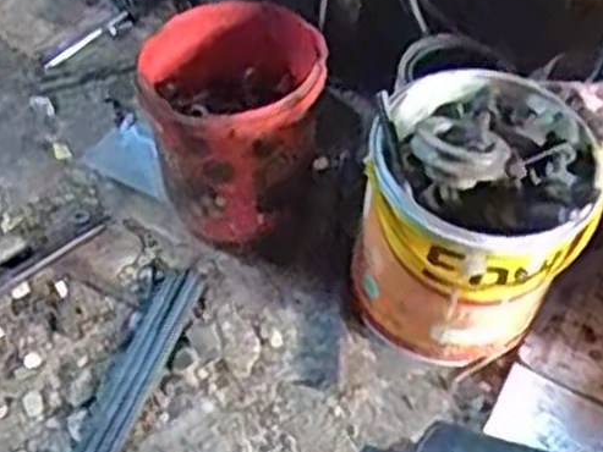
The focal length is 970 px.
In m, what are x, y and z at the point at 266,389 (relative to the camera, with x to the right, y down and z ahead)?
(-0.031, 0.141, 0.836)

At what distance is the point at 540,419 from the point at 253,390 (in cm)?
24.4

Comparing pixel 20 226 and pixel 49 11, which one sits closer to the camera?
pixel 20 226

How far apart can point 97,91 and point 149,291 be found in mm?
258

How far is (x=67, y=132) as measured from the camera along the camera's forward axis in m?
0.99

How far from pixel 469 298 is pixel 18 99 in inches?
20.36

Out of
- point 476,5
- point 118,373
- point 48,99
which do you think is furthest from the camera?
point 476,5

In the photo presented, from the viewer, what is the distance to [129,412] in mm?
799

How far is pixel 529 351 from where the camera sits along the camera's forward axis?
0.88 metres

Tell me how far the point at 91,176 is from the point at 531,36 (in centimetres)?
52.3

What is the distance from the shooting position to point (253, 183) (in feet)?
2.82

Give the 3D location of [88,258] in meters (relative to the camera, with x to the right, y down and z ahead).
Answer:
(-0.198, 0.030, 0.897)

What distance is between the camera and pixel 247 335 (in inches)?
33.81

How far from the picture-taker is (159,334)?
848 millimetres

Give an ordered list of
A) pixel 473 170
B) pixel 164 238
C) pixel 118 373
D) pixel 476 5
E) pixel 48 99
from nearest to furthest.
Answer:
pixel 473 170, pixel 118 373, pixel 164 238, pixel 48 99, pixel 476 5

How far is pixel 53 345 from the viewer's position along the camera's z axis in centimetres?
83.8

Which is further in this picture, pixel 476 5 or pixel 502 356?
pixel 476 5

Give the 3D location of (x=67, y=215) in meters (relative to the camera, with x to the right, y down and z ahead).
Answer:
(-0.222, -0.010, 0.917)

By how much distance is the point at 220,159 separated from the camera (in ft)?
2.65

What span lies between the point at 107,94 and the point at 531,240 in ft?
1.64

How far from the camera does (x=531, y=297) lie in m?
0.82

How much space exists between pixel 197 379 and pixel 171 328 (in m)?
0.05

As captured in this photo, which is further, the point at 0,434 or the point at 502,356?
the point at 502,356
